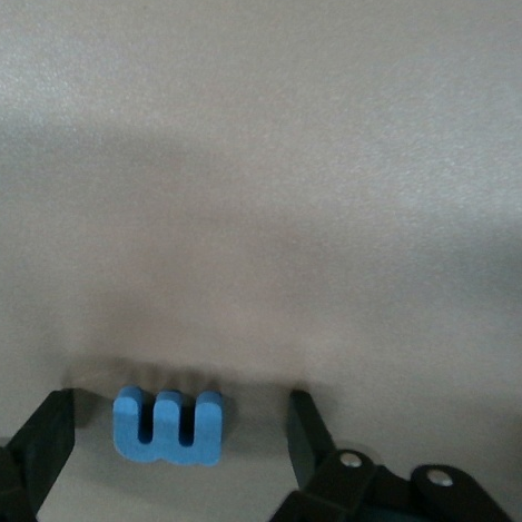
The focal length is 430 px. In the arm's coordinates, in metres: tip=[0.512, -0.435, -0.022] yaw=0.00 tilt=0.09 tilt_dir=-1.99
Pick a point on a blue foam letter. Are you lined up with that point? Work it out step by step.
Blue foam letter: pixel (168, 426)
Where the gripper would land: (180, 422)
Gap right in the image: about -0.002 m
Gap up in the image: about 0.010 m
Image right, in the arm's axes = (cos(yaw), sin(yaw)) = (cos(0.00), sin(0.00)) = (1.000, 0.000)
Image up, in the arm's axes = (-sin(yaw), cos(yaw)) = (0.000, 1.000)
Move = gap right * image right + gap up * image up = -0.002 * (1.000, 0.000) + 0.010 * (0.000, 1.000) = (-0.002, 0.010) m
Target = tip + move = (0.512, -0.435) + (-0.002, 0.010) = (0.510, -0.425) m
Length of the move = sqrt((-0.002)^2 + 0.010^2) = 0.010 m
Lined up (within 0.02 m)? 0.010 < 0.02, so yes
